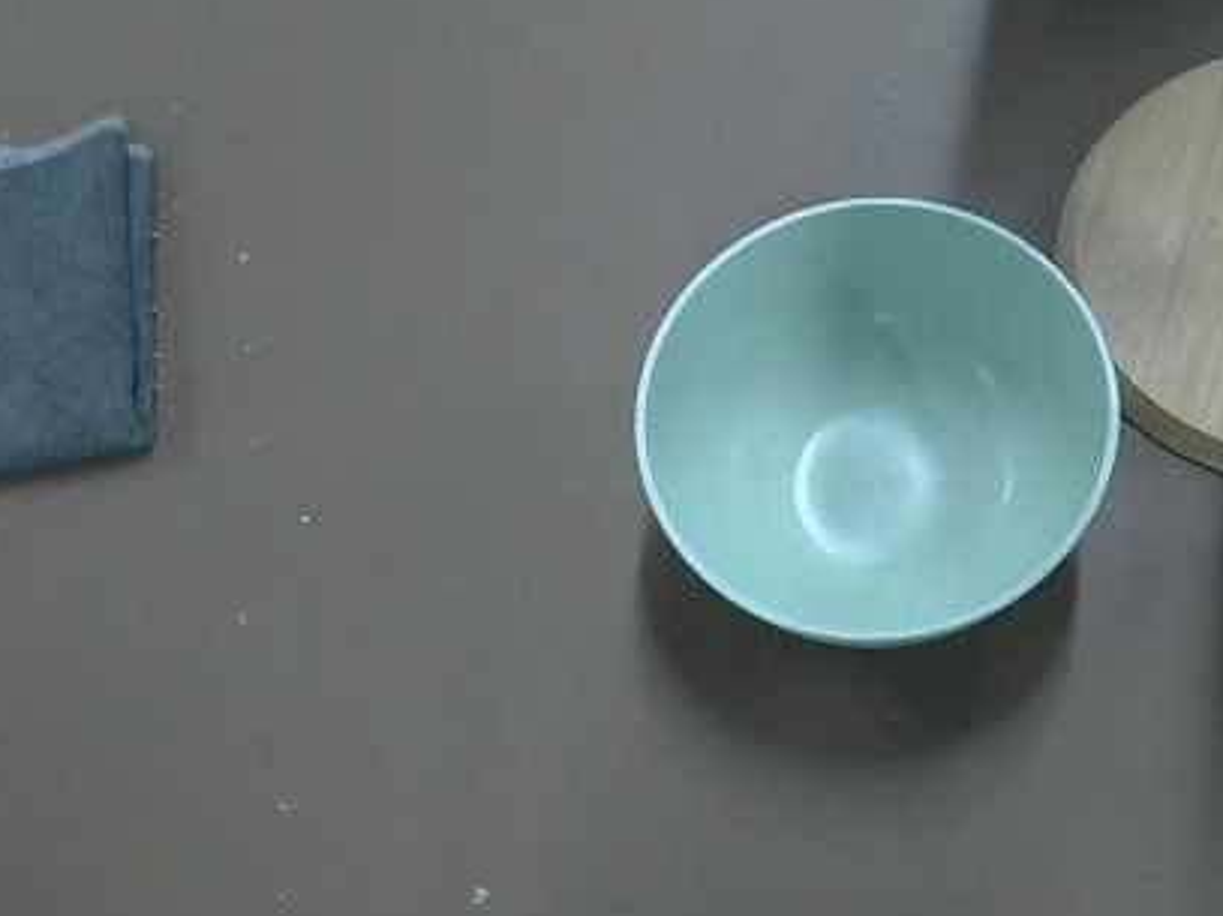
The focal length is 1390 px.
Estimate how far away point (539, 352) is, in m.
0.458
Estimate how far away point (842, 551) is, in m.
0.421
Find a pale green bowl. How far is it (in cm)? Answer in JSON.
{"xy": [878, 391], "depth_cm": 43.0}
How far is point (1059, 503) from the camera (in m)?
0.388
